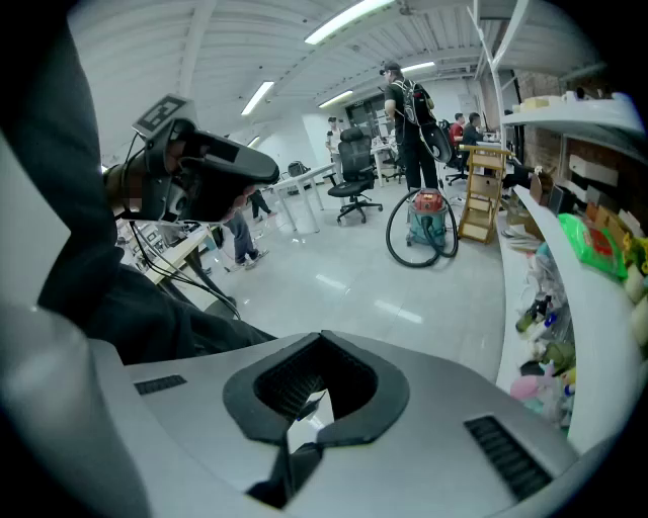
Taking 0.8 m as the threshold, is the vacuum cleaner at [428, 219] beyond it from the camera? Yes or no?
yes
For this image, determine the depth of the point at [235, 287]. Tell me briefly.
1.71 m.
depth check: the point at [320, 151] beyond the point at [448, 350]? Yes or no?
yes
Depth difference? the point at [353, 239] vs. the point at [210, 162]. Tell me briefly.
1.60 m farther.
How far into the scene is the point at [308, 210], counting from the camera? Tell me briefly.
About 1.96 m.
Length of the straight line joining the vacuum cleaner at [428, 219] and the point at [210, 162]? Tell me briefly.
About 1.37 m apart.
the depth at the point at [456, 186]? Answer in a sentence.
The point at [456, 186] sits about 1.99 m away.
